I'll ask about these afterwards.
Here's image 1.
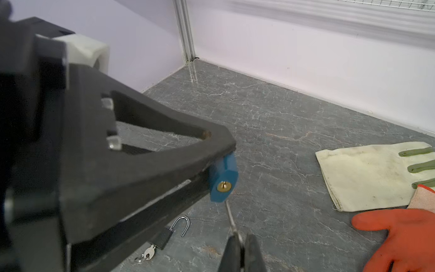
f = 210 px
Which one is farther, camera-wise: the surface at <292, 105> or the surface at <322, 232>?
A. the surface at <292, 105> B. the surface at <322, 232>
A. the surface at <292, 105>
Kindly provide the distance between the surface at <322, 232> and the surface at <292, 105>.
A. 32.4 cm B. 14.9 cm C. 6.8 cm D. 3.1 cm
A. 32.4 cm
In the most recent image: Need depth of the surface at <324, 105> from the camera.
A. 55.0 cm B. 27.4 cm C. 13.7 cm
A. 55.0 cm
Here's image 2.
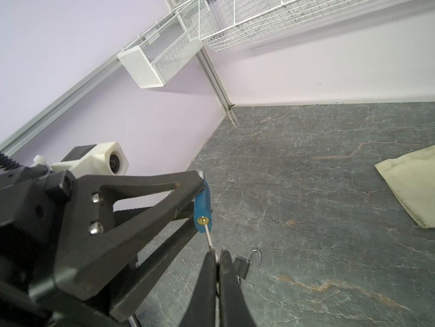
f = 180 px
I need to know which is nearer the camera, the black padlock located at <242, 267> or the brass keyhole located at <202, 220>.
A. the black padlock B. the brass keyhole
B. the brass keyhole
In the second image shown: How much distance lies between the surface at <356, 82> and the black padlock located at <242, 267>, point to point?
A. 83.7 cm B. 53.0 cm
B. 53.0 cm
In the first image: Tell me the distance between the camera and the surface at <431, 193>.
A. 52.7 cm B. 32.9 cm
B. 32.9 cm
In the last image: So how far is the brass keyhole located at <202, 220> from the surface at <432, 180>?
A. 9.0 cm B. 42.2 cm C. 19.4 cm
B. 42.2 cm
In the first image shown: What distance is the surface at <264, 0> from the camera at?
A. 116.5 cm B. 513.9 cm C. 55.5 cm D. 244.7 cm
C. 55.5 cm
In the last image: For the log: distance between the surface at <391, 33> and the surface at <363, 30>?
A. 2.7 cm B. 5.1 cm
B. 5.1 cm
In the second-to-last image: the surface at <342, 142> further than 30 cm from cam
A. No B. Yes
B. Yes
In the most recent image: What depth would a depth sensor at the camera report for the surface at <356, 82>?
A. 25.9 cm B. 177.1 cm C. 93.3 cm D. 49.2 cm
D. 49.2 cm
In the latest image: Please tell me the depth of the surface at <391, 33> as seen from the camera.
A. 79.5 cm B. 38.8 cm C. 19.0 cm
B. 38.8 cm
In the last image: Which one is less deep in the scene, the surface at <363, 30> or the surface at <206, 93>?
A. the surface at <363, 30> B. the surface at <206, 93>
A. the surface at <363, 30>
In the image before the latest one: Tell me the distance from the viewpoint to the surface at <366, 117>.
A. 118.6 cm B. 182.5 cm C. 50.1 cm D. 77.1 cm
C. 50.1 cm
